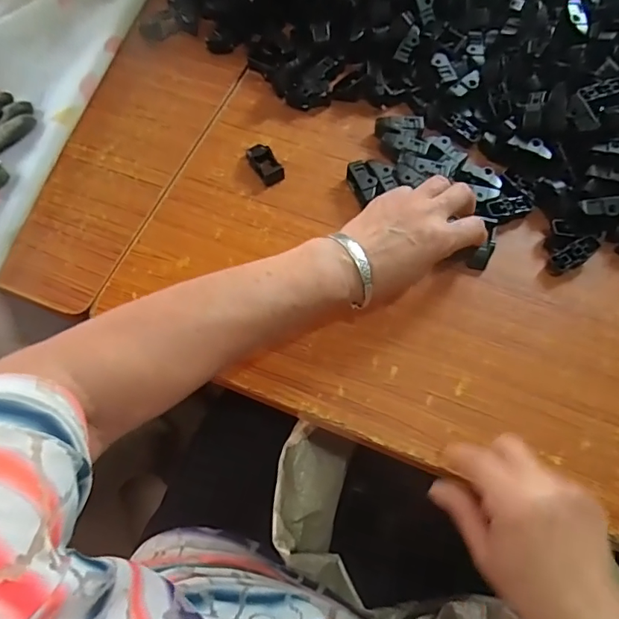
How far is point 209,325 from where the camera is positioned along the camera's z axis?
32.7 cm

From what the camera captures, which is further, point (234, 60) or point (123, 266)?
point (234, 60)

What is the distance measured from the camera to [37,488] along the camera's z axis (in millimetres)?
215

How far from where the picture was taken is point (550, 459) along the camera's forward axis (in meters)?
0.389

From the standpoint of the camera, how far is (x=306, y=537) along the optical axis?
481mm

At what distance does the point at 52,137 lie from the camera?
518 mm

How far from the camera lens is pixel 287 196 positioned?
0.495m

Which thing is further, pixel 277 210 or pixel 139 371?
pixel 277 210

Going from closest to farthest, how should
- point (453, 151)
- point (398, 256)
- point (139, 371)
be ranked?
point (139, 371)
point (398, 256)
point (453, 151)

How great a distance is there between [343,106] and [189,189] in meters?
0.198

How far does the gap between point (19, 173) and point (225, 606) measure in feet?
1.512

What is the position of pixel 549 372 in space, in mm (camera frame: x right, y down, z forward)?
(206, 54, 415)

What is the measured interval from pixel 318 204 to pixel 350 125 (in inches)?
4.36

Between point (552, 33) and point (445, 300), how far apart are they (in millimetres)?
314

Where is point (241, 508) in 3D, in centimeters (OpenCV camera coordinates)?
(-7.9, 23.0, 55.5)

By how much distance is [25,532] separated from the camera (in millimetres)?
203

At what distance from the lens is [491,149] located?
0.505 m

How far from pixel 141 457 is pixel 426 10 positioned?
2.711ft

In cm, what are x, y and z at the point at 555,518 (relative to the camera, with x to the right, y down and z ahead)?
(14.5, 12.4, 28.5)

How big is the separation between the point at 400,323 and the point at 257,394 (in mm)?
143

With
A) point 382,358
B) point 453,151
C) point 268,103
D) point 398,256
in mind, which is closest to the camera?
point 398,256

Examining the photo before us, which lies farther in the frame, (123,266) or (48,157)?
(48,157)

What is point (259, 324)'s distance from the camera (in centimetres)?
34.6
